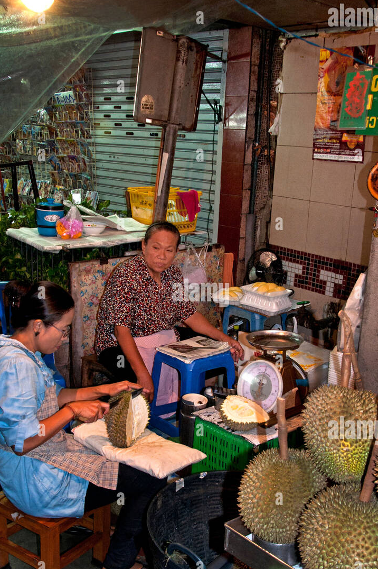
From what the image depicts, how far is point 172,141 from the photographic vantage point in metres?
4.75

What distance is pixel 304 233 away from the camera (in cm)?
581

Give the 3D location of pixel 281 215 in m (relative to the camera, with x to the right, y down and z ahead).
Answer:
(1.00, -0.74, 6.07)

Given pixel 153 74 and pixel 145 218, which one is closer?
pixel 153 74

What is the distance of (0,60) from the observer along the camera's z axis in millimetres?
4811

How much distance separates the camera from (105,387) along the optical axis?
2.80 m

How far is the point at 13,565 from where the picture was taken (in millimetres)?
2921

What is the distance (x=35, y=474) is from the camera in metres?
2.47

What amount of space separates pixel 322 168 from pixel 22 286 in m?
3.43

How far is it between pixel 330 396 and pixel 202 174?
17.7ft

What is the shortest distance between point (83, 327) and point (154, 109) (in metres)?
1.85

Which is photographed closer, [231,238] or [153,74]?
[153,74]

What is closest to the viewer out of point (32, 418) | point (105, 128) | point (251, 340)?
point (32, 418)

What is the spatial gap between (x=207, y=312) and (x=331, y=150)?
1992 millimetres

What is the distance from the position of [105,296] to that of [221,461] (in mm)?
1545

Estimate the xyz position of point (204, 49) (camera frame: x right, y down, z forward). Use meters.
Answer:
(0.13, -1.95, 4.78)

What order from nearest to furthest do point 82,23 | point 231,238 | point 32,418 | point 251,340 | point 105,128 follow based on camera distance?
point 32,418 → point 251,340 → point 82,23 → point 231,238 → point 105,128

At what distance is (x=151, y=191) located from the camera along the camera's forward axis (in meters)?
5.38

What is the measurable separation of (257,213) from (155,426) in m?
3.22

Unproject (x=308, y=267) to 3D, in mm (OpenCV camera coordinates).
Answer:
(1247, -177, 5804)

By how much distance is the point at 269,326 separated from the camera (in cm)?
500

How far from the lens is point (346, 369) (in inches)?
58.0

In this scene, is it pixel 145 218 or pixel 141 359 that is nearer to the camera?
pixel 141 359
